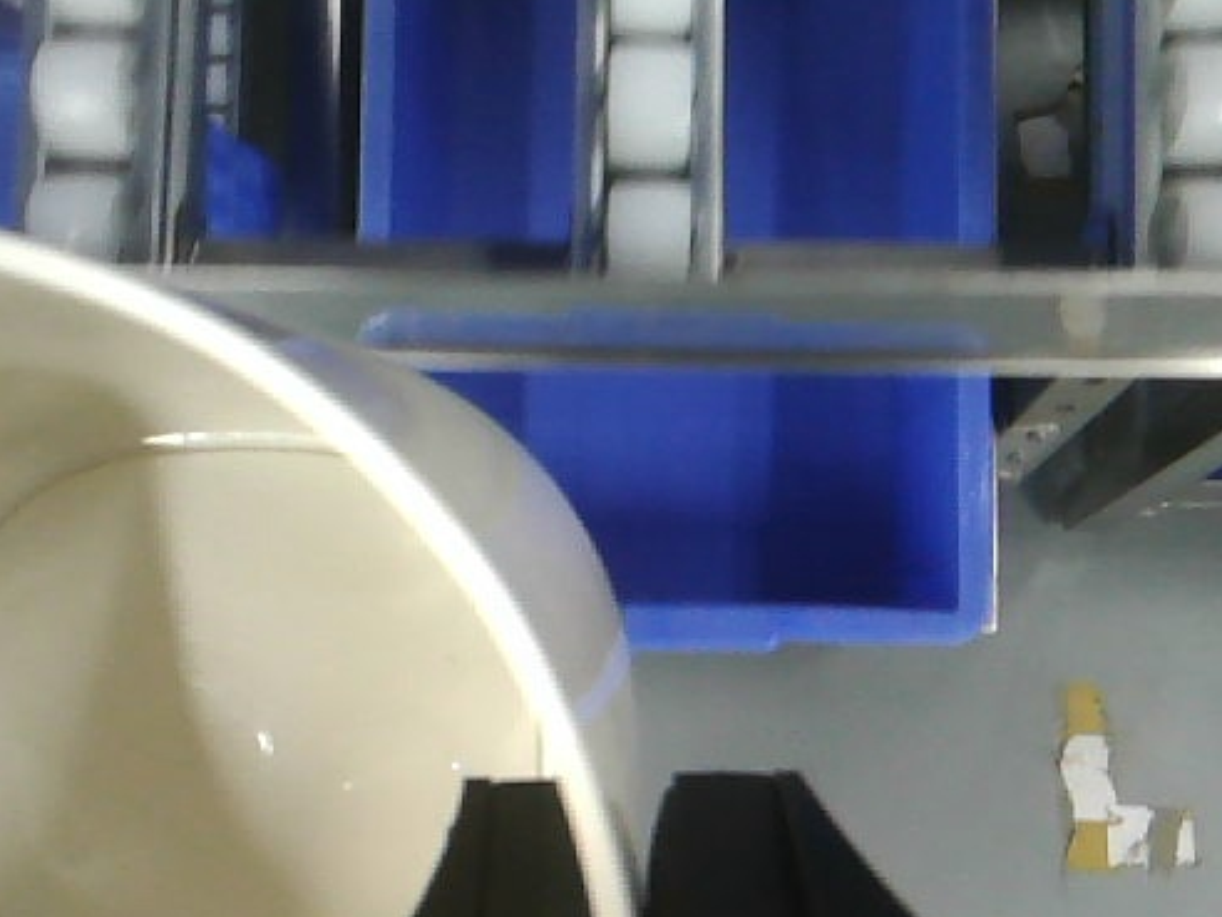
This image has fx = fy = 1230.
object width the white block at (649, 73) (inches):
0.9
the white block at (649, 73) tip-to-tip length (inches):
1.3
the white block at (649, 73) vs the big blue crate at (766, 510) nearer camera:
white block
